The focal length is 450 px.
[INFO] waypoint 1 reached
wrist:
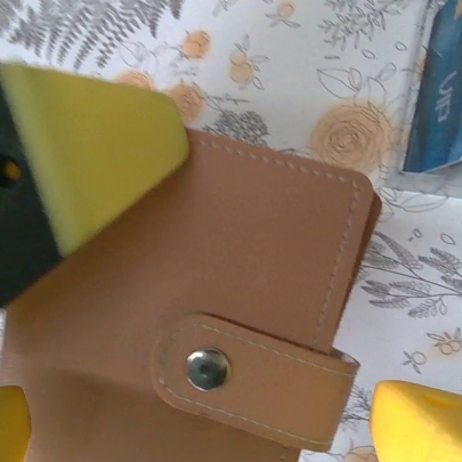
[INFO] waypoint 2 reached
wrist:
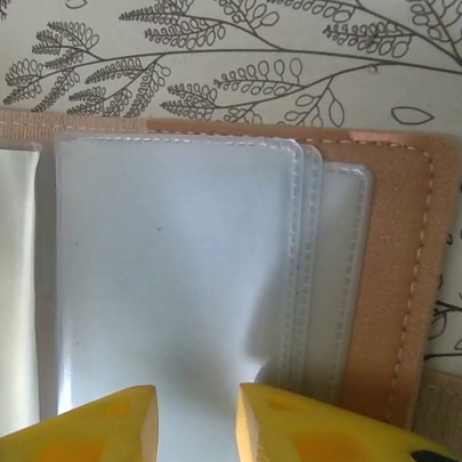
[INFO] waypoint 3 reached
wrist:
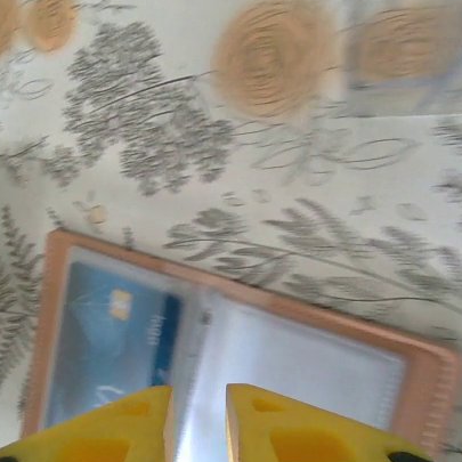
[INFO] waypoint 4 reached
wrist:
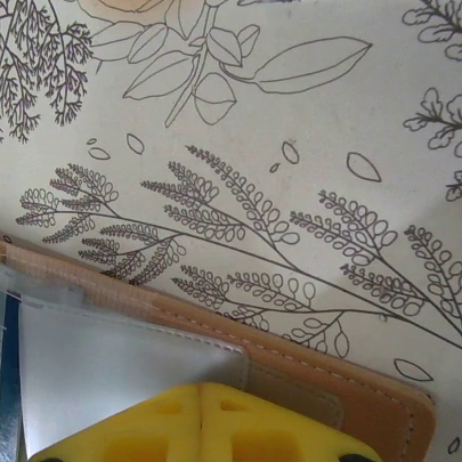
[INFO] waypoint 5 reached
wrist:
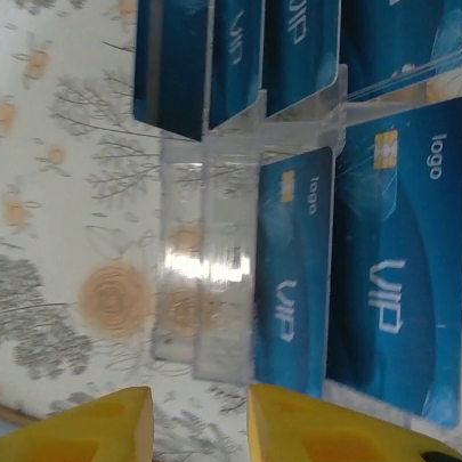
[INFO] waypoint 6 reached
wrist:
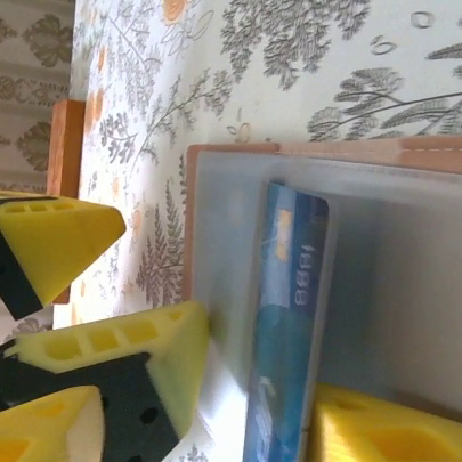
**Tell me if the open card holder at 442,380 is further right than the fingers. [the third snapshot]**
yes

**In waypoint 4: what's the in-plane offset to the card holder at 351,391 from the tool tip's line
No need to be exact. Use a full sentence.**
For a straight-on approach to the card holder at 351,391, shift the end effector 3 cm right and 1 cm up.

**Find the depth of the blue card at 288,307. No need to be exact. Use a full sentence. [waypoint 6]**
Looking through the camera, the blue card at 288,307 is about 9 cm away.

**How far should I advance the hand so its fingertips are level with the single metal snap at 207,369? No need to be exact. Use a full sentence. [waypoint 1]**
The approach depth from the fingertips to the single metal snap at 207,369 is about 1 cm.

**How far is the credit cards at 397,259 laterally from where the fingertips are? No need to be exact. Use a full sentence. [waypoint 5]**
To line the gripper up with the credit cards at 397,259, it needs to move 6 cm right.

